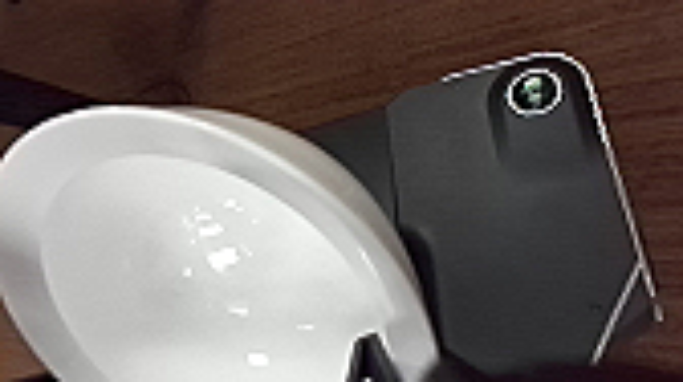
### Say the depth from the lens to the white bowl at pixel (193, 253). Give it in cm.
15.3 cm.

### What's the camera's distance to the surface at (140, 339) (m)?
0.164 m.

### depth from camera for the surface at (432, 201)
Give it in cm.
44.1 cm.

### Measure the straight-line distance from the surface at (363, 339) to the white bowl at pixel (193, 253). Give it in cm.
7.9 cm.

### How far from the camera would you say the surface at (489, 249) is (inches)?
15.9 in.

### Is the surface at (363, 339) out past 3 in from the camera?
Yes.

